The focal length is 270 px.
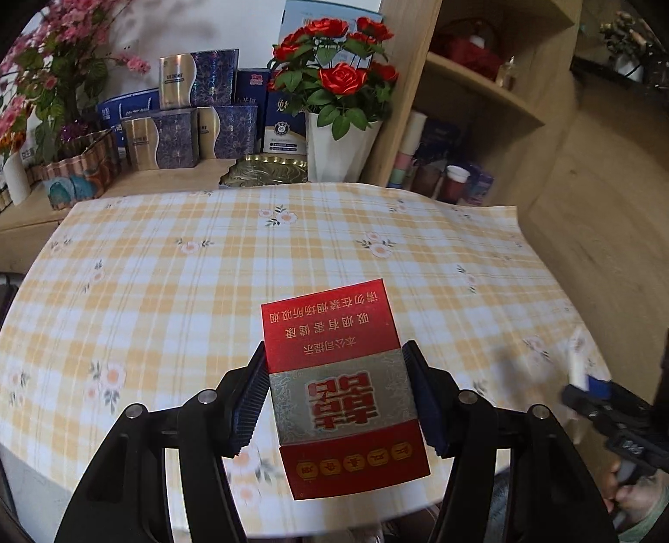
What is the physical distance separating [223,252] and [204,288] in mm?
73

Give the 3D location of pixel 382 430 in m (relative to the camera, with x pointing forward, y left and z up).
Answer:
(0.084, -0.017, -0.058)

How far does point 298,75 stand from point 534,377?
2.117ft

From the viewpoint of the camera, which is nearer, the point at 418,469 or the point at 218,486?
the point at 218,486

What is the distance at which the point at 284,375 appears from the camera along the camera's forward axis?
0.100 metres

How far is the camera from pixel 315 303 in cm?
11.9

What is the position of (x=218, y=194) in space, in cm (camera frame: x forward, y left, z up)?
(47.7, 23.0, 15.4)

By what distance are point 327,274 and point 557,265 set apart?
691mm

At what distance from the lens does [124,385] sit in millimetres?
203

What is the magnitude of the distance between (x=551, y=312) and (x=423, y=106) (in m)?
0.726

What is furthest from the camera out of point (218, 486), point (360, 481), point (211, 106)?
point (211, 106)

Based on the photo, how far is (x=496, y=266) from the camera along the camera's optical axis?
0.497 m

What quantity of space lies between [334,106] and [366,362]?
461mm

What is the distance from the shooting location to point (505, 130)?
61.8cm

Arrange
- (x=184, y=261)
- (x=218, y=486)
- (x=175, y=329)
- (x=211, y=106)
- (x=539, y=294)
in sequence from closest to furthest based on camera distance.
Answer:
(x=218, y=486)
(x=175, y=329)
(x=184, y=261)
(x=539, y=294)
(x=211, y=106)

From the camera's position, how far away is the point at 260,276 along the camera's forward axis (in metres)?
0.355

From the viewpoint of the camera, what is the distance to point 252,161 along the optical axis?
67.6 cm

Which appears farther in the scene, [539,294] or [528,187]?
[528,187]

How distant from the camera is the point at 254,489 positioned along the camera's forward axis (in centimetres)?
17.2

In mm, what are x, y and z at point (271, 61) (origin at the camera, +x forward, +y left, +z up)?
(459, 145, 482)

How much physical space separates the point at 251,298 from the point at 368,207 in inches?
12.81

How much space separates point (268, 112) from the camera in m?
0.644
